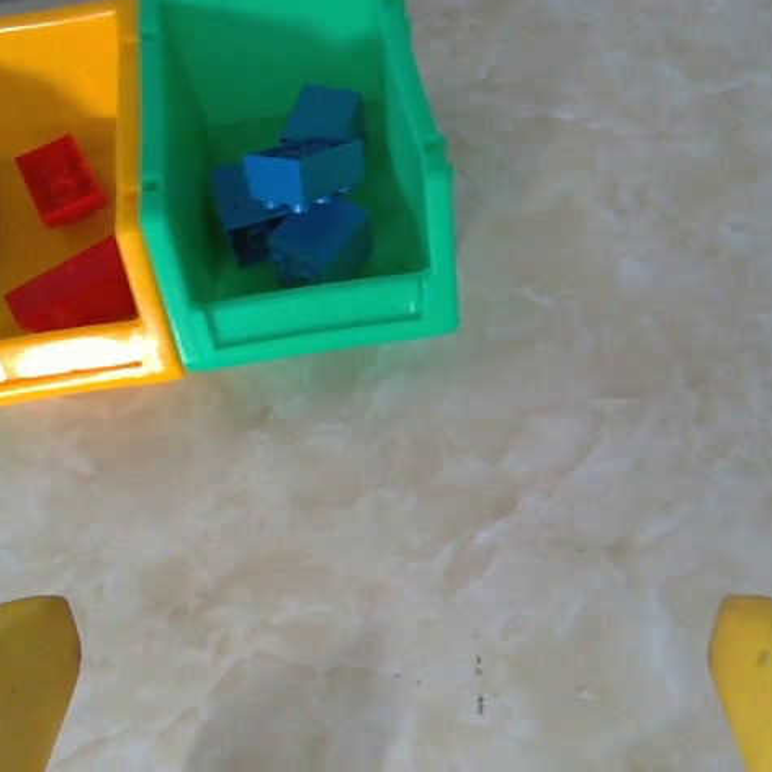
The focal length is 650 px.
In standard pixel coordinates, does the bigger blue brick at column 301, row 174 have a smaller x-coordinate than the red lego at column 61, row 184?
No
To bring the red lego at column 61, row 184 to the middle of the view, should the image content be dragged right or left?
Right
